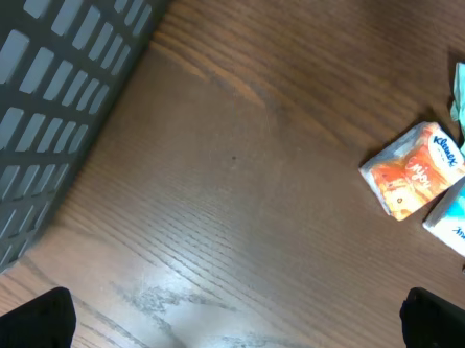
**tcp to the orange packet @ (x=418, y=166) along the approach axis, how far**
Approximately 18.2 cm

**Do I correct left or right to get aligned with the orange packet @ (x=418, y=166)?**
Right

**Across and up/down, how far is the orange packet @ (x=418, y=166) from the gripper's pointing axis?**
Right 14.9 cm, then down 3.1 cm

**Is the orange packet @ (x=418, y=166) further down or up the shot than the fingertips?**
Up

